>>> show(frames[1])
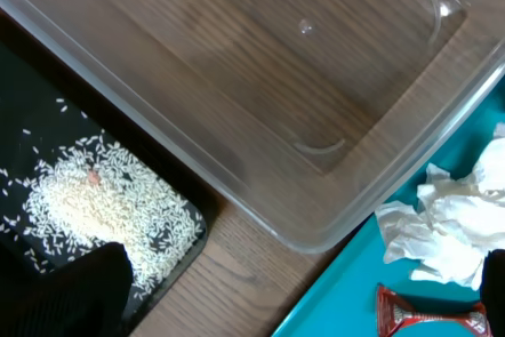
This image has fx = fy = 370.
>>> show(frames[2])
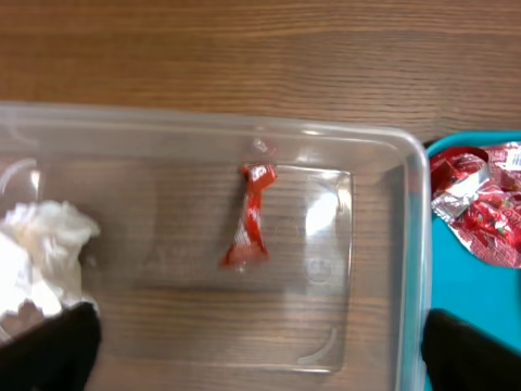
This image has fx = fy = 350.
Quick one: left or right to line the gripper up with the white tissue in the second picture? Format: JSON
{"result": "left"}
